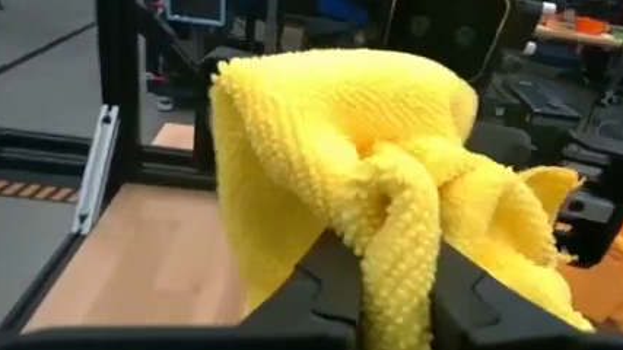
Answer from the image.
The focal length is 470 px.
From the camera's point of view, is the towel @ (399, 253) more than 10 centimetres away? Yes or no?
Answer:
no
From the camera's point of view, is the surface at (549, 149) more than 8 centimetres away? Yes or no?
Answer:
yes
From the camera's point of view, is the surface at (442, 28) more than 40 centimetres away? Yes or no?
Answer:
no
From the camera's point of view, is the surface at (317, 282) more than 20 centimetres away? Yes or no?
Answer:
no
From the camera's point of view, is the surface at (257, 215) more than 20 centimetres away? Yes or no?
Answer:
no
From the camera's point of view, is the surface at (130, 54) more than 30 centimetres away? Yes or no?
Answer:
yes
